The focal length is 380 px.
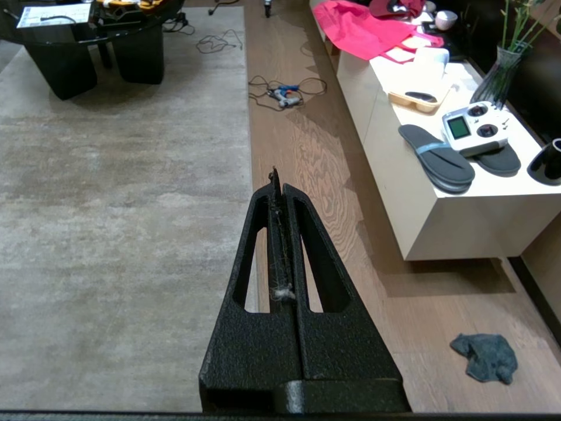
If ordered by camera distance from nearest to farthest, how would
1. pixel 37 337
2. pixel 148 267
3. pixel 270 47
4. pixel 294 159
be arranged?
pixel 37 337 < pixel 148 267 < pixel 294 159 < pixel 270 47

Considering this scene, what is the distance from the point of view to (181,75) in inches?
82.65

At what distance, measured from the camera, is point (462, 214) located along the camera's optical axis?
1.074 meters

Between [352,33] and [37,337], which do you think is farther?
[352,33]

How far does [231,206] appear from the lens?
1.477 metres

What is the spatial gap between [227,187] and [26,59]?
1.640 metres

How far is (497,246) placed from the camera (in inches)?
47.63

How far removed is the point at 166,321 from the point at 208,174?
66.5 centimetres

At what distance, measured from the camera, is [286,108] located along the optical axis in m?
1.943

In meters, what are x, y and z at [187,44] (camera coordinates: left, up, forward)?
(0.585, 1.045, 2.355)

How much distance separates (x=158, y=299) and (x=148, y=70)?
132.4 cm

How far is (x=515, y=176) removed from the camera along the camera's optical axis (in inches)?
42.48

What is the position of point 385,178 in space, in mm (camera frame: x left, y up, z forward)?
(-365, 111, 1375)

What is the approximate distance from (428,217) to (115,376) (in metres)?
0.979

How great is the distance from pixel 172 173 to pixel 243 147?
1.143 ft

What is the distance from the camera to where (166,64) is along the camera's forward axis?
2179 millimetres

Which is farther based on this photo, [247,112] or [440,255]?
[247,112]

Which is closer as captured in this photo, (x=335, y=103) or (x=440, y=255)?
(x=440, y=255)

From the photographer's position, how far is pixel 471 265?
1.367 m

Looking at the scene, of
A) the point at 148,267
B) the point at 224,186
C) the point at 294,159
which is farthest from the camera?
the point at 294,159

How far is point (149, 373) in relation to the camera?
1034mm

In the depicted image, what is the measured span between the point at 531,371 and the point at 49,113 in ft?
7.208

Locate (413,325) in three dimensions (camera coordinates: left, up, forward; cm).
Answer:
(-40.7, -35.6, 120.2)
